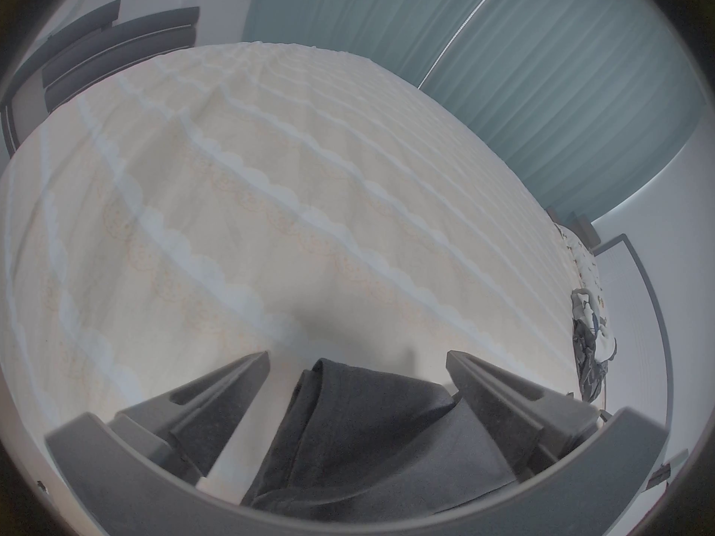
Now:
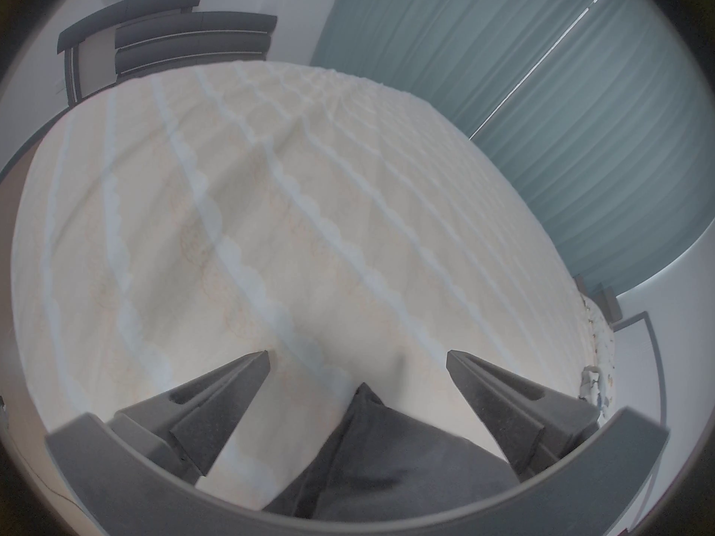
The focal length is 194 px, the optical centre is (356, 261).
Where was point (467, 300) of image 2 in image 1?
[429, 227]
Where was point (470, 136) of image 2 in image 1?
[418, 86]
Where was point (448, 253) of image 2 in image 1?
[399, 184]
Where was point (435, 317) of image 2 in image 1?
[392, 246]
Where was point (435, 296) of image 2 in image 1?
[389, 225]
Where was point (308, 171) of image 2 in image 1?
[229, 130]
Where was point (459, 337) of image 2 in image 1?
[427, 265]
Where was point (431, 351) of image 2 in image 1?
[395, 283]
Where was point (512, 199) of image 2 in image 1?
[469, 137]
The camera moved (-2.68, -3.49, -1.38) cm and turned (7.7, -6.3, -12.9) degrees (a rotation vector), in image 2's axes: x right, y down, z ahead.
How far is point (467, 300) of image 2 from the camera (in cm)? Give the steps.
Same point in image 1: (429, 227)
Lens distortion: too large to triangulate
Depth ≈ 20.7 cm
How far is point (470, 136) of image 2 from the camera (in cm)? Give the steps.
Same point in image 1: (418, 86)
Lens distortion: too large to triangulate
Depth ≈ 106.5 cm
